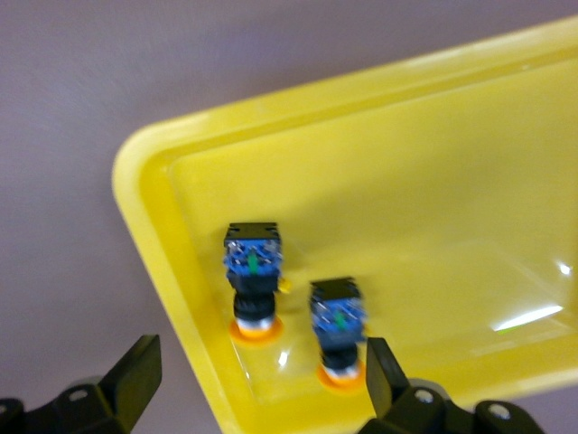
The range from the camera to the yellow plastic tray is 236 millimetres.
